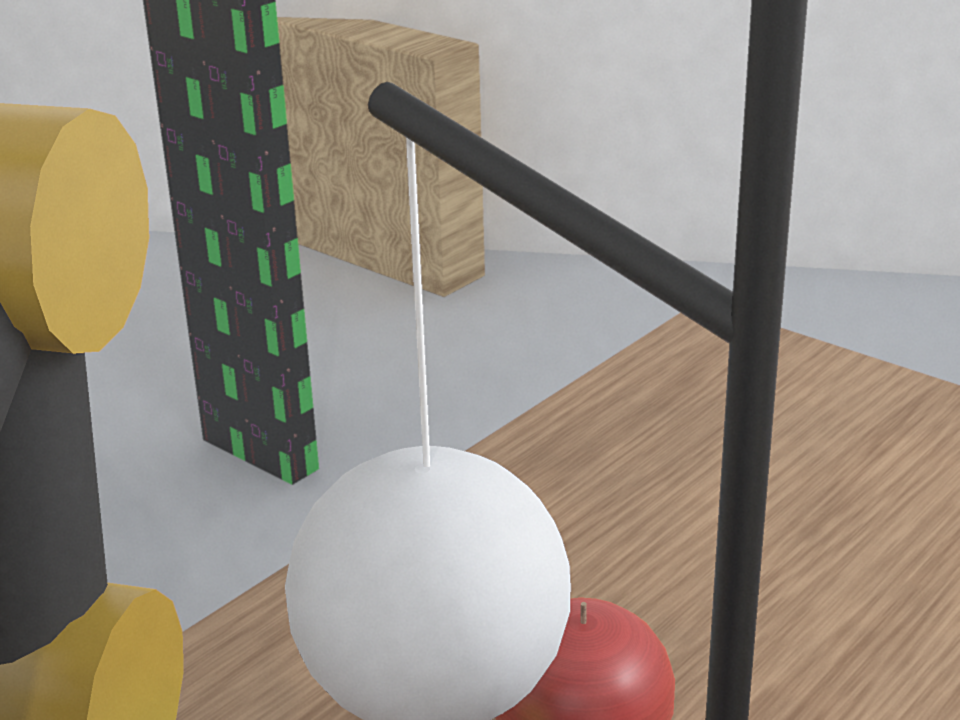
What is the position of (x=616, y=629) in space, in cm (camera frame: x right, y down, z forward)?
(6.0, 11.8, 64.1)

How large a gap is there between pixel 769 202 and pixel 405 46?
2.488 m

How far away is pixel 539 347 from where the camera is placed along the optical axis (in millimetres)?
2623

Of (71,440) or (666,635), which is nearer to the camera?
(71,440)

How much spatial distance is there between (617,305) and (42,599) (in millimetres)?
2357

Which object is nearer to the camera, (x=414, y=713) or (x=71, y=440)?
(x=414, y=713)

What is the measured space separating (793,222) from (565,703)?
7.659 feet

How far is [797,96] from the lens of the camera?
0.723ft

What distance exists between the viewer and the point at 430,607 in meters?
0.311

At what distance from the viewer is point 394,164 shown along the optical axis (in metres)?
2.751

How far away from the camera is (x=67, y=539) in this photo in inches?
17.50

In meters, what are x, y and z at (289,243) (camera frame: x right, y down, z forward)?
(-0.271, -0.166, 2.085)

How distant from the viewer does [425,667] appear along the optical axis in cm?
31.3

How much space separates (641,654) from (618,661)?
0.042ft

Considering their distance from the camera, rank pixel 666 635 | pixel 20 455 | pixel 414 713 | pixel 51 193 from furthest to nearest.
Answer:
pixel 666 635
pixel 20 455
pixel 51 193
pixel 414 713

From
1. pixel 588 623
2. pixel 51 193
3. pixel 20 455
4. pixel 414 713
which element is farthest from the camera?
pixel 588 623

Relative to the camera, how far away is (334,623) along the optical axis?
0.317m

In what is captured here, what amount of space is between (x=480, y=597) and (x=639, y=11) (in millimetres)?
2508

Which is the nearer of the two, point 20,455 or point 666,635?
point 20,455

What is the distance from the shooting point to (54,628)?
1.474ft

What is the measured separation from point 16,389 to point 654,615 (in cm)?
43.1

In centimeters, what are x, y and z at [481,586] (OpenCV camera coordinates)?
(0.0, 4.8, 31.4)

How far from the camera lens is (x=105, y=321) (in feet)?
1.402
